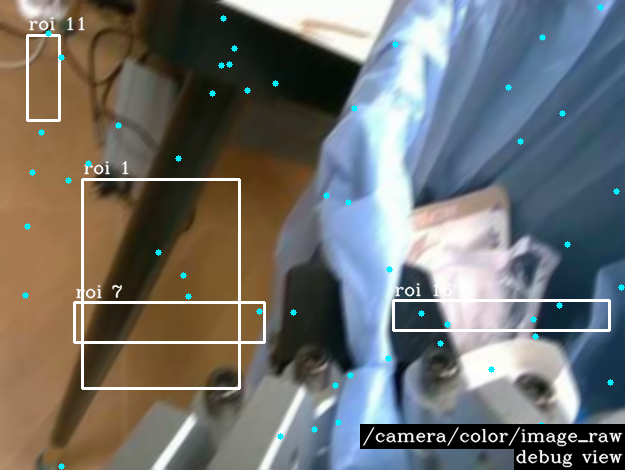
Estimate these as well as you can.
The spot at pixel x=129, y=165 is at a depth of 957 millimetres.
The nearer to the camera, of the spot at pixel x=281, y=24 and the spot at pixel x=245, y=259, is the spot at pixel x=281, y=24.
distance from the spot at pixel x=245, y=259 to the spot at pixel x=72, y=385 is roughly 548 millimetres
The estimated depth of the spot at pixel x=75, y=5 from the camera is 1047 millimetres.
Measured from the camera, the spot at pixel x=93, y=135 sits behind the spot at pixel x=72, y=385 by 427 millimetres.
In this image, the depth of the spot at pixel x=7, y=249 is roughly 800 millimetres.
